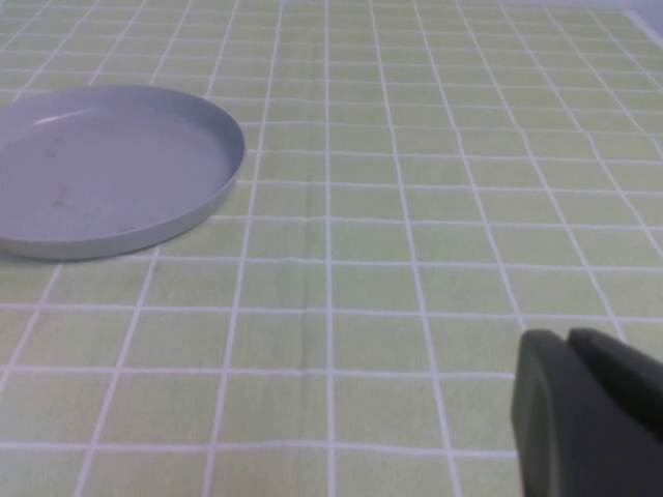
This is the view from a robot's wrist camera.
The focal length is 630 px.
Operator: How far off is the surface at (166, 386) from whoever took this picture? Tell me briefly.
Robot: Roughly 283 mm from the viewpoint.
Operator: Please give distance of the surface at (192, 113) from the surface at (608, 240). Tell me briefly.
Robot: Estimated: 298 mm.
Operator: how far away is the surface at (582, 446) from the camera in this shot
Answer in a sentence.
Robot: The camera is 77 mm from the surface at (582, 446).
